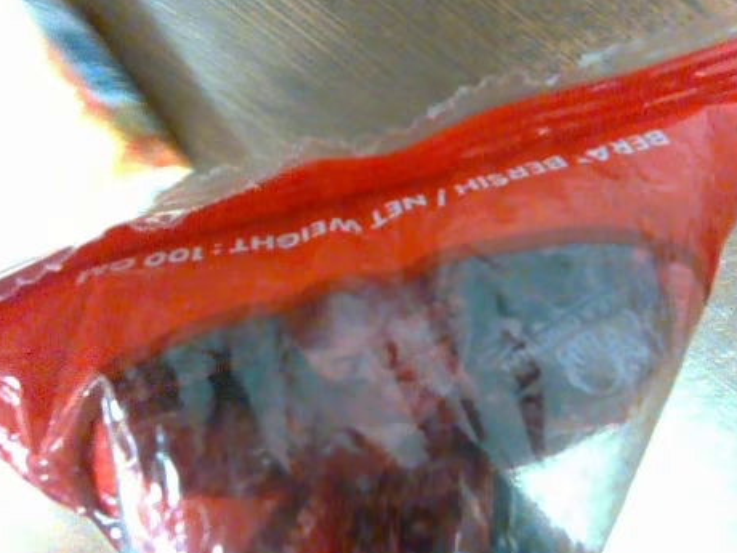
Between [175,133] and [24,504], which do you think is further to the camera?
[24,504]

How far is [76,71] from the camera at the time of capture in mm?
169

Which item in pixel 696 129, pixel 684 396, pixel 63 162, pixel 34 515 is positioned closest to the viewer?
pixel 696 129

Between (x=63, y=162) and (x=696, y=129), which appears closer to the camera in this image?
(x=696, y=129)

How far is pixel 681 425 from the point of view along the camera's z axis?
15.5cm

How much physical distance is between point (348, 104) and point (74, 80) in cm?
8.7

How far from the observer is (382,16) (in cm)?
15.4

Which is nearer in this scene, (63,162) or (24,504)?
(63,162)

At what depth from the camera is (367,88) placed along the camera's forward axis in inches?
6.35

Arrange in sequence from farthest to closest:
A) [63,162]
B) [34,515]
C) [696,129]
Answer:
[34,515] → [63,162] → [696,129]

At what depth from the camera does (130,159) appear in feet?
0.557

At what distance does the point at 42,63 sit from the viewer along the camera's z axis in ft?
0.549

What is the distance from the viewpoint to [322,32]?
6.36 inches

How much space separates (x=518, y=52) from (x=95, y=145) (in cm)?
13.3

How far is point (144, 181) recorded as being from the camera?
0.174 meters

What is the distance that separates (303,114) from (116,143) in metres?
0.060

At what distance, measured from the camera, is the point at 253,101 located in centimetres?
17.5

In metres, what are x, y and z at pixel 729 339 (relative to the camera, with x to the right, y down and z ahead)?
(0.105, 0.018, 0.144)

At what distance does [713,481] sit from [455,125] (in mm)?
137

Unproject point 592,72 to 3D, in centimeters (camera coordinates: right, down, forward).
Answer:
(6.2, -5.6, 13.9)

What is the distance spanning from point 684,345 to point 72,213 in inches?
7.80

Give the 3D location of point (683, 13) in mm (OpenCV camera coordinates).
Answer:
(82, -68, 128)

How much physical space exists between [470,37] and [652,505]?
0.159 meters
